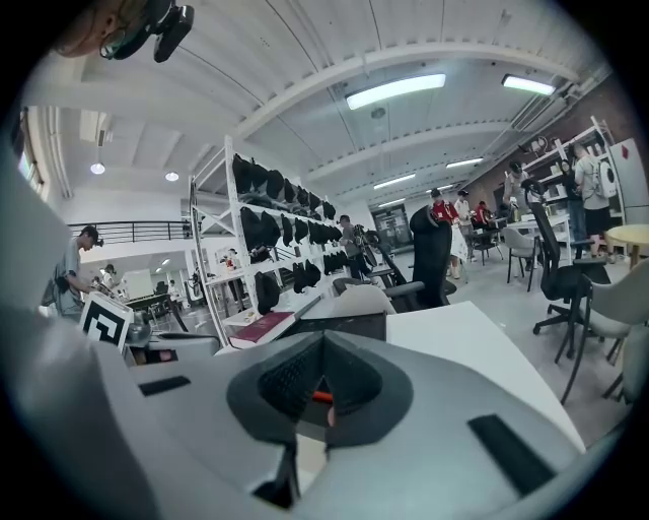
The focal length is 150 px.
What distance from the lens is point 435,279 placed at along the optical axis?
792 mm

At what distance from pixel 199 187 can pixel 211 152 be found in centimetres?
190.4

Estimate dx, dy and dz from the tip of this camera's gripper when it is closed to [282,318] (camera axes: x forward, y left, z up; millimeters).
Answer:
(438, 152, -179)

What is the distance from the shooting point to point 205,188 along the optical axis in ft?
3.546

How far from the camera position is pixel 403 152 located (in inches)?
107.26

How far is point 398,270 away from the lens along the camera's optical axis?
1.251 metres

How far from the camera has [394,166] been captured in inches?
127.52

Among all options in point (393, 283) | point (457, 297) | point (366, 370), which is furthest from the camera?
point (457, 297)

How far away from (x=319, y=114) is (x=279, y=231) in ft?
6.002

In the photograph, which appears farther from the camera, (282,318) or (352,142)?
(352,142)

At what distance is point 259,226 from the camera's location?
2.875 ft

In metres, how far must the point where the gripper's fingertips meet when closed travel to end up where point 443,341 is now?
0.326

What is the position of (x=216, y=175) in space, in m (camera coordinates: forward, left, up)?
(0.978, 0.856, 0.650)

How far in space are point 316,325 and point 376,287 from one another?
1.541 feet

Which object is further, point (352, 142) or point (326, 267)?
point (352, 142)

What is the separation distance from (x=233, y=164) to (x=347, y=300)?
1088mm

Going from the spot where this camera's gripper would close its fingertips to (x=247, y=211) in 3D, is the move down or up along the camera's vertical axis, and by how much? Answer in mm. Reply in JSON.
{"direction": "up", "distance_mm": 329}

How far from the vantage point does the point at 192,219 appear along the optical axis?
996mm

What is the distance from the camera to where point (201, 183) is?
992 mm

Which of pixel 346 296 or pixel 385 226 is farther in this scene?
pixel 385 226

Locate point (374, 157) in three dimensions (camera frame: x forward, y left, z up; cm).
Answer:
(274.1, -103.1, 203.9)

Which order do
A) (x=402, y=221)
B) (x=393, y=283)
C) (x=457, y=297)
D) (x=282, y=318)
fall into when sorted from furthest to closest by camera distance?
(x=402, y=221) > (x=457, y=297) > (x=393, y=283) > (x=282, y=318)

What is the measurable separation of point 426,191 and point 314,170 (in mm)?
3175

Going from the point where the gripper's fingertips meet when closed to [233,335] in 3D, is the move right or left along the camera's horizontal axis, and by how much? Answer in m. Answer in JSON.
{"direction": "left", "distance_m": 0.310}

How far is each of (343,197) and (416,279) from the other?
12.353ft

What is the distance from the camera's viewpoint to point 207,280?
1025 millimetres

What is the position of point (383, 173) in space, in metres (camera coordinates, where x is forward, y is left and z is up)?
(3.567, -1.553, 2.199)
